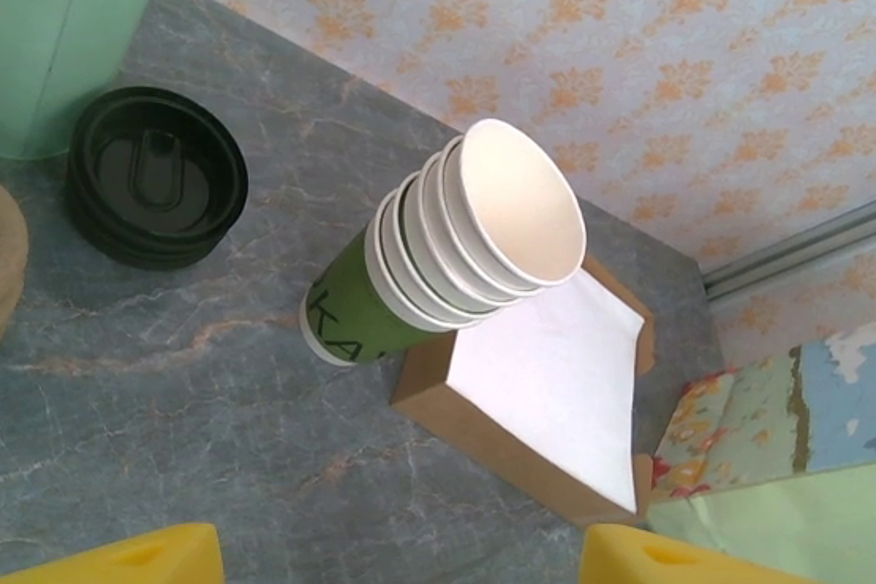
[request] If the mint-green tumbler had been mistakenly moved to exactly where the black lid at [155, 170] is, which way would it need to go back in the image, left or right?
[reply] left
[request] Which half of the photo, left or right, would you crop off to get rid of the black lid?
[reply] left
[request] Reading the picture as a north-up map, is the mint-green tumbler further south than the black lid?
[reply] no
